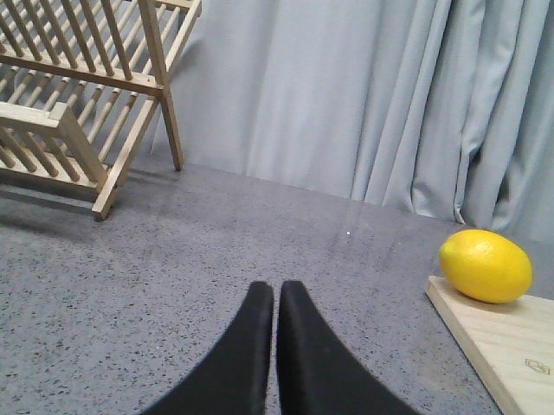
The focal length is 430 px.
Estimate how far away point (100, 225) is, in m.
0.441
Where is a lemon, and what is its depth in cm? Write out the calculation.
Pixel: (486, 265)
Edge pixels: (470, 297), (501, 236)
Size in the image = √((501 − 470)² + (297 − 236)²) = 68 px
Actual size ≈ 6.4 cm
Distance from the camera = focal length × actual size / size in the image = 430 × 6.4 / 68 = 40.5 cm
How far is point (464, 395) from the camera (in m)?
0.295
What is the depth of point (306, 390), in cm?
6.7
